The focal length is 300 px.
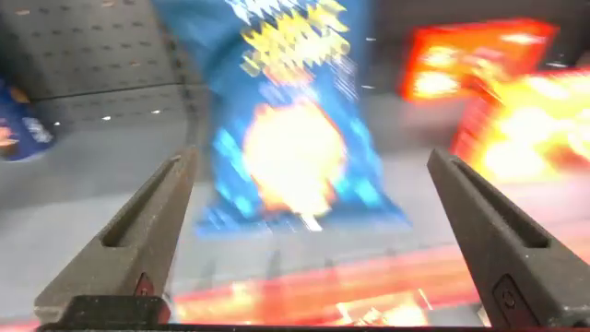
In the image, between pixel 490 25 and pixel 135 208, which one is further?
pixel 490 25

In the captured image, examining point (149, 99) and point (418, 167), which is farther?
point (149, 99)

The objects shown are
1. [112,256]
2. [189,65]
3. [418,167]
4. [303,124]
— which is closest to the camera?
[112,256]

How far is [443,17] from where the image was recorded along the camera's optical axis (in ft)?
1.456

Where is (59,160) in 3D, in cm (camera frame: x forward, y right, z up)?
(41.2, -32.2, 0.7)

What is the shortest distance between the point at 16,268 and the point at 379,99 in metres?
0.497

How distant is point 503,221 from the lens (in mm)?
91

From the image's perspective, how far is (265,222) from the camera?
0.316 m

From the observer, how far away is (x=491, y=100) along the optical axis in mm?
291

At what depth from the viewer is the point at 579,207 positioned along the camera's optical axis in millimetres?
305

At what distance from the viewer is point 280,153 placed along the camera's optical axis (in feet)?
0.885

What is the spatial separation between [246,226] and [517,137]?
295 mm

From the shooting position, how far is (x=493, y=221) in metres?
0.089

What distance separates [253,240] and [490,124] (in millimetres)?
263

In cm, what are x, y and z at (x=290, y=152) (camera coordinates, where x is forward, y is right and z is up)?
(27.0, -0.2, 1.1)

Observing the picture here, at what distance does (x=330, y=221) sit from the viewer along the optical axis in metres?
0.313

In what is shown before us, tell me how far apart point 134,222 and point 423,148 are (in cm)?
37.2

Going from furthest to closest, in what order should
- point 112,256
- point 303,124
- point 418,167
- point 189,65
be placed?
point 189,65
point 418,167
point 303,124
point 112,256

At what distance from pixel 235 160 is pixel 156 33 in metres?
0.241

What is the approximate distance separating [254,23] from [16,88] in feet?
1.196

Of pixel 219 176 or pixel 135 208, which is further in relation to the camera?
pixel 219 176

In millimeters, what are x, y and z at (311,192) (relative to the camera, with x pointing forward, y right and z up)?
(287, 17, -26)

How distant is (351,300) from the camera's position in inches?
10.27
